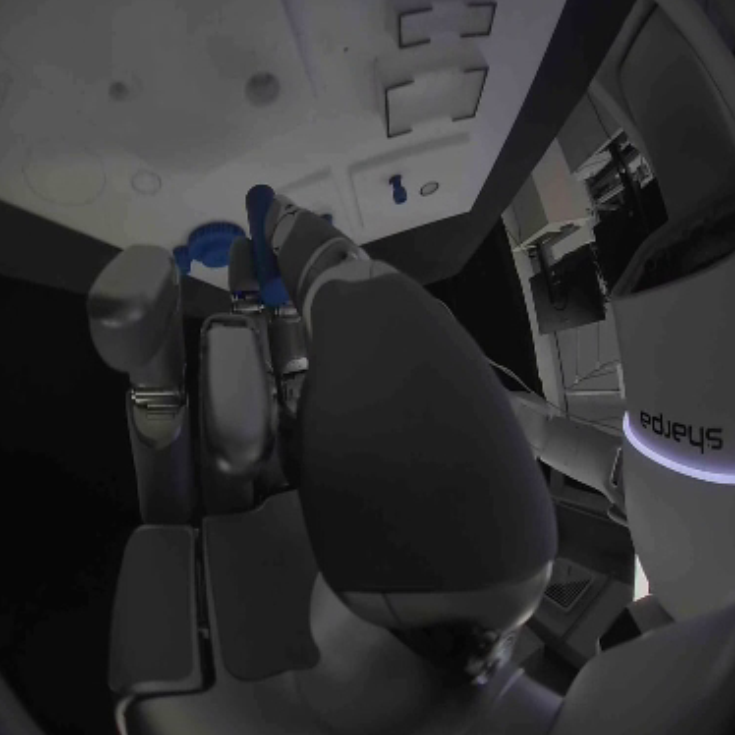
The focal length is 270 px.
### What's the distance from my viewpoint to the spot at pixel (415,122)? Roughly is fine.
0.14 m

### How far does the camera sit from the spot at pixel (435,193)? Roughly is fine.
0.27 m

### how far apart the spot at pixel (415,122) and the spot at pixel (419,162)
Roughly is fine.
0.06 m

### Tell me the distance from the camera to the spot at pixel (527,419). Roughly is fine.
0.53 m

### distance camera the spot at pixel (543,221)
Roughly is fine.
1.19 m

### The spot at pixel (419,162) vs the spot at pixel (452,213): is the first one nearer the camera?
yes

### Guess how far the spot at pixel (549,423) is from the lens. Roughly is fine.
0.50 m

